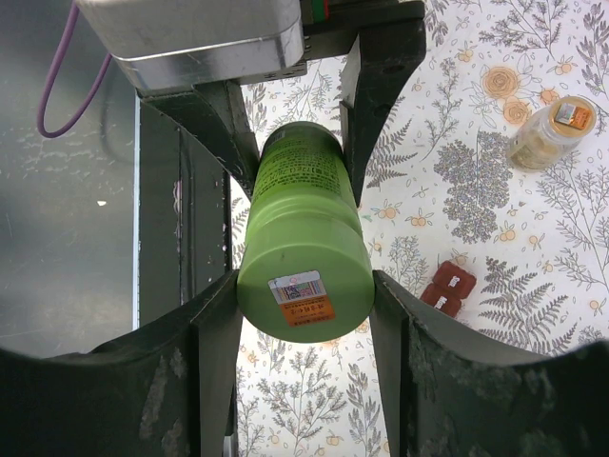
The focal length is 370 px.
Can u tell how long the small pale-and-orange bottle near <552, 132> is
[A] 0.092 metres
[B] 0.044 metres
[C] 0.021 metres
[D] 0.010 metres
[A] 0.092 metres
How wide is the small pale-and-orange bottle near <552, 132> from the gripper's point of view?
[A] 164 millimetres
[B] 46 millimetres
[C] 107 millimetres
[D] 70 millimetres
[B] 46 millimetres
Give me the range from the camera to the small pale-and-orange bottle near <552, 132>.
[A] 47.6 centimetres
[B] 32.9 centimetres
[B] 32.9 centimetres
